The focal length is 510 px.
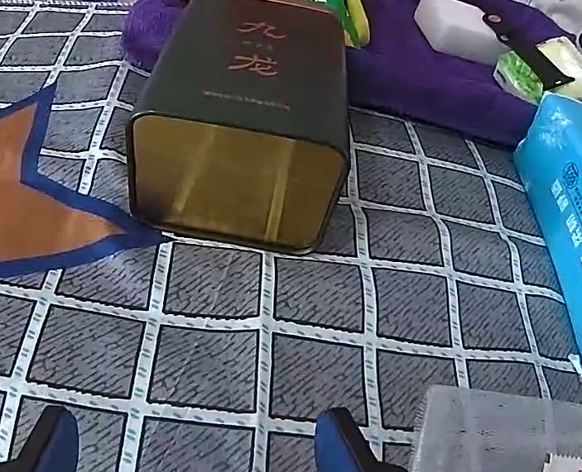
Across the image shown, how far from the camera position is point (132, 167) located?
0.612 ft

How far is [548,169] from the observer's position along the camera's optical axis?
26.3 centimetres

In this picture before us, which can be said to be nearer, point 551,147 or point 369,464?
point 369,464

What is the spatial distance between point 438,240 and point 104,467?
0.178m

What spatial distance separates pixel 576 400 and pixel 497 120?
167 mm

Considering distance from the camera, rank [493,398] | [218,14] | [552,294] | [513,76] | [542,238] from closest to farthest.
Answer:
[493,398]
[218,14]
[552,294]
[542,238]
[513,76]

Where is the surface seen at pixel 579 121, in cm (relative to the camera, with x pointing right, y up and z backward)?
(16.6, 6.7, -25.1)

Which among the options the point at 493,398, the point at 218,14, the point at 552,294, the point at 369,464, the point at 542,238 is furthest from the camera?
the point at 542,238

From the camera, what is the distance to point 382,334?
0.664 ft

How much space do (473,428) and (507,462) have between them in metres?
0.021

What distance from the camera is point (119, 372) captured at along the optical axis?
16.4 centimetres

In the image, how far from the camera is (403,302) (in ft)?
0.701

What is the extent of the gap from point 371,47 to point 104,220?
22.8 centimetres

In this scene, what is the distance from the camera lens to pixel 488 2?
423 mm

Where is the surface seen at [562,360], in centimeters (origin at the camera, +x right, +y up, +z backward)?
(13.6, -5.6, -21.9)

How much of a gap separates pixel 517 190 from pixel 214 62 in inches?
7.73

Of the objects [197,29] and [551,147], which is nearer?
[197,29]

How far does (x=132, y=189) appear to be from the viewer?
196 mm

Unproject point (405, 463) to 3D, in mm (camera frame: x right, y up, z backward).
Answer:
(44, -80, -168)

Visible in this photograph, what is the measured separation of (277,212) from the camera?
0.201 meters

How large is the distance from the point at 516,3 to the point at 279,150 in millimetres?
393

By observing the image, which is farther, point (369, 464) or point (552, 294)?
point (552, 294)

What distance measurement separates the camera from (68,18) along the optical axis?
308mm
